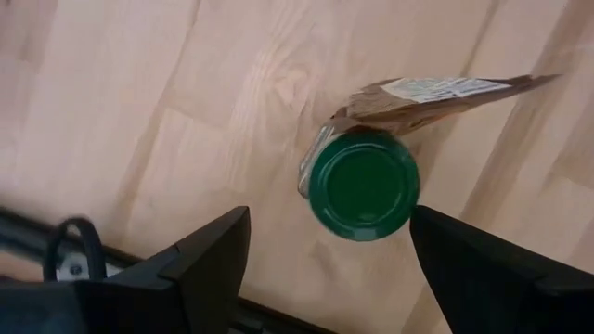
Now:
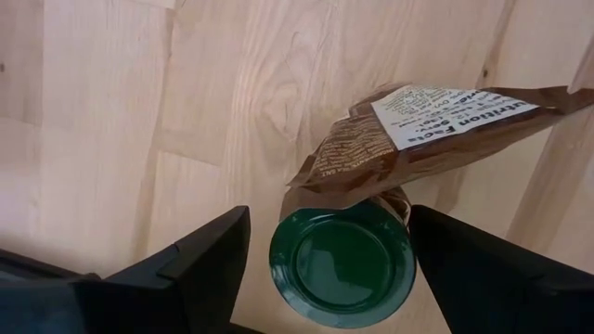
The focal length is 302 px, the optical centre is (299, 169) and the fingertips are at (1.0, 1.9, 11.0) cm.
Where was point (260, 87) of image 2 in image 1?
[275, 64]
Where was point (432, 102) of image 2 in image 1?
[434, 84]
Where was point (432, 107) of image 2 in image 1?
[435, 85]
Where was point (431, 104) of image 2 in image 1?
[433, 85]
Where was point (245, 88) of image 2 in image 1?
[261, 62]
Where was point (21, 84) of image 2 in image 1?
[27, 22]
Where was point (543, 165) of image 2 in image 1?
[491, 165]
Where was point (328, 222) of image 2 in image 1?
[357, 151]
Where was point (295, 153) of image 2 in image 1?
[297, 128]
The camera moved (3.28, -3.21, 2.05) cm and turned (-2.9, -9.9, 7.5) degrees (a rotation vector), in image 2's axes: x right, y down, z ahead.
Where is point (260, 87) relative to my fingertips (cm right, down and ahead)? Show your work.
Same point in image 1: (275, 64)
Lens distortion: small
Corrected for the turn = (275, 64) rotated by (2.9, 9.9, -7.5) degrees = (312, 48)
Shift in x = 312 - 260 = 52 px
Pixels from centre = 312 - 299 = 13 px
Depth = (focal length × move right - pixels from centre × move ahead) / shift = (302 × 3.28 - 13 × 2.05) / 52 = (990.56 - 26.65) / 52 = 963.91 / 52 = 18.5 cm
Right of the camera = (x - centre x) × depth / focal length = (260 - 299) × 18.5 / 302 = -2.4 cm
Down from the camera = (y - centre y) × depth / focal length = (87 - 169) × 18.5 / 302 = -5.0 cm
Offset = (right, down, depth) - fingertips = (-2.4, -5.0, 18.5) - (1.0, 1.9, 11.0) = (-3.4, -6.9, 7.5) cm
Between the fingers? no
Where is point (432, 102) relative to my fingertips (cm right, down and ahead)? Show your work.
Same point in image 1: (434, 84)
Lens distortion: small
Corrected for the turn = (434, 84) rotated by (2.9, 9.9, -7.5) degrees = (490, 35)
Shift in y = 35 - 102 = -67 px
Pixels from centre = 35 - 169 = -134 px
Depth = (focal length × move down - pixels from centre × move ahead) / shift = (302 × (-3.21) - (-134) × 2.05) / (-67) = (-969.42 - (-274.7)) / (-67) = -694.72 / (-67) = 10.4 cm
Right of the camera = (x - centre x) × depth / focal length = (432 - 299) × 10.4 / 302 = 4.6 cm
Down from the camera = (y - centre y) × depth / focal length = (102 - 169) × 10.4 / 302 = -2.3 cm
Offset = (right, down, depth) - fingertips = (4.6, -2.3, 10.4) - (1.0, 1.9, 11.0) = (3.6, -4.2, -0.6) cm
Between the fingers? no
